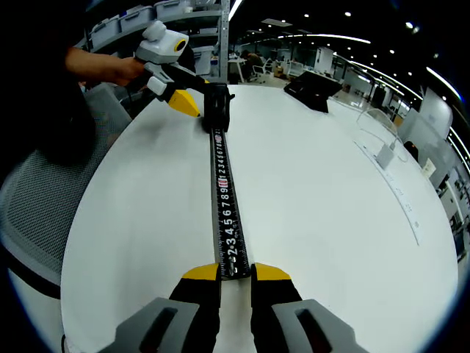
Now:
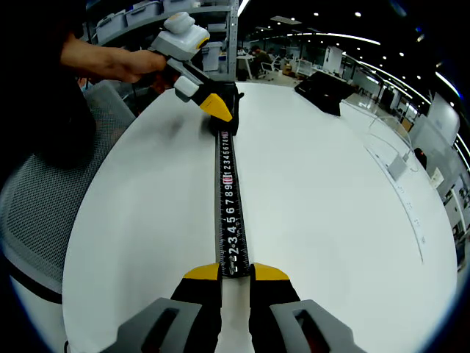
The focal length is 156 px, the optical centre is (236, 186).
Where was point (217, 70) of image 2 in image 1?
[208, 74]
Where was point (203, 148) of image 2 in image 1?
[198, 149]
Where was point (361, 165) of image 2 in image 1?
[350, 157]
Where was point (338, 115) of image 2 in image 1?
[326, 111]
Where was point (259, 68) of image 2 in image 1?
[251, 71]
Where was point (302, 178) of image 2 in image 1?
[292, 169]
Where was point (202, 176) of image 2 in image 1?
[198, 170]
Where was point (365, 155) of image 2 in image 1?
[354, 149]
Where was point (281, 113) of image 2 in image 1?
[271, 112]
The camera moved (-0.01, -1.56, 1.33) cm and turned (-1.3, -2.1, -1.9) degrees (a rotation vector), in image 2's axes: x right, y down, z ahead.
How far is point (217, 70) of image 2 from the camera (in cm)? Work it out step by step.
In image 1: (208, 74)
Lens distortion: too large to triangulate
Depth by eye ≈ 99.0 cm
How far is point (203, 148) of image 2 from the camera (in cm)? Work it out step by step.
In image 1: (198, 149)
Lens distortion: small
With the camera's turn undone = (198, 149) rotated by (1.3, 2.1, 1.9) degrees = (205, 144)
Parallax in y = 144 - 148 = -4 px, too small to triangulate
Depth by eye ≈ 23.0 cm
